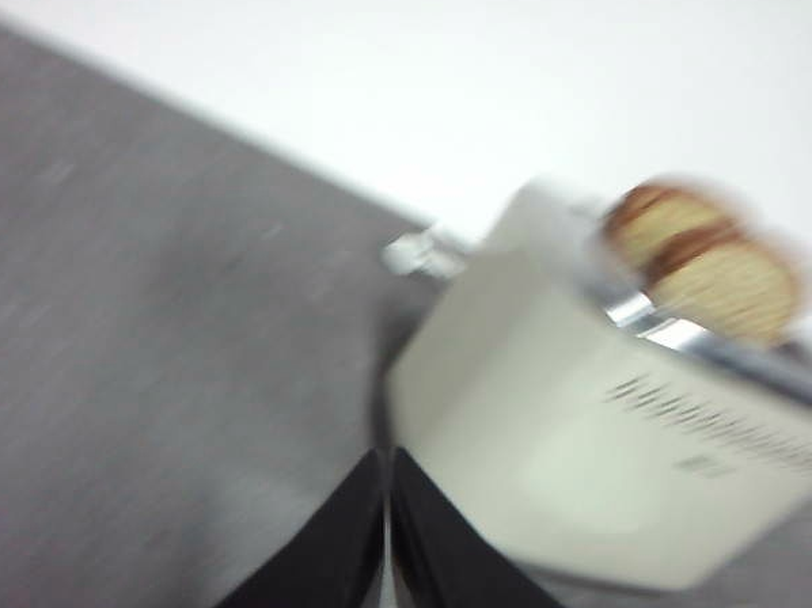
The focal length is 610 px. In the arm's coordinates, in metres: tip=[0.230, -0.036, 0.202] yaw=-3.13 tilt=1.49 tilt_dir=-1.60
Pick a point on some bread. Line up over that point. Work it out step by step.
Bread: at (743, 291)
Where the gripper would land: below the image
Error right in the image ≈ 0.189 m
Error up in the image ≈ 0.205 m
Image right, in the arm's axes = (cos(yaw), sin(yaw)) = (cos(-3.13), sin(-3.13)) = (-1.000, -0.012)
Image up, in the arm's axes = (-sin(yaw), cos(yaw)) = (0.012, -1.000)
Move = error right × image right + error up × image up = 0.189 × (-1.000, -0.012) + 0.205 × (0.012, -1.000) = (-0.187, -0.207) m
New position = tip + move = (0.230, -0.036) + (-0.187, -0.207) = (0.043, -0.243) m
Length of the move = √((-0.187)² + (-0.207)²) = 0.279 m
Lined up already (within 0.02 m)? 0.279 ≥ 0.02, so no
